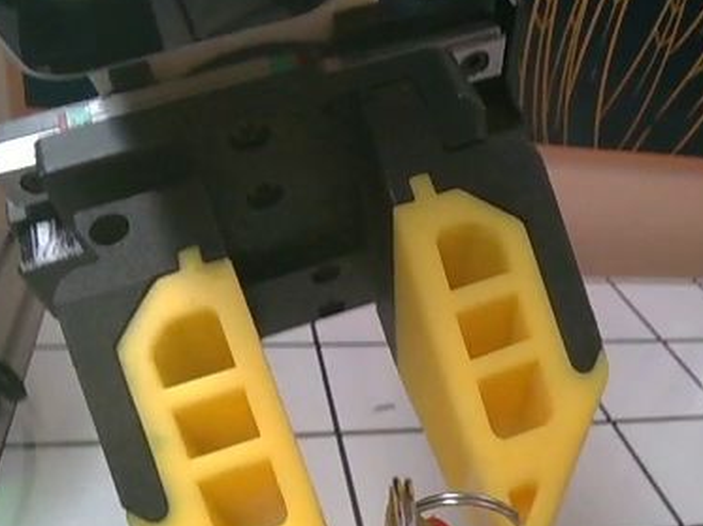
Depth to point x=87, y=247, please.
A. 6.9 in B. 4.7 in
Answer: B
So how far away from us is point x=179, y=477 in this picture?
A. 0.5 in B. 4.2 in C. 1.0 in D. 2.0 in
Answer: B
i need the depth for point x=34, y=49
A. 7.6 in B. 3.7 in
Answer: B
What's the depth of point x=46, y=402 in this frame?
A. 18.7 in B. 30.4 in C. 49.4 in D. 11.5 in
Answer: A
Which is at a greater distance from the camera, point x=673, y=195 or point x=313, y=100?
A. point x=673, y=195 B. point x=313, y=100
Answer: A
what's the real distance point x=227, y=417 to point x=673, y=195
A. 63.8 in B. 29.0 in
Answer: B
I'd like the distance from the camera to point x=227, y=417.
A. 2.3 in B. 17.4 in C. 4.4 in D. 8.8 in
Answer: C
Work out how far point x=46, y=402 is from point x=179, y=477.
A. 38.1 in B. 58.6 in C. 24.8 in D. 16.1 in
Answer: D
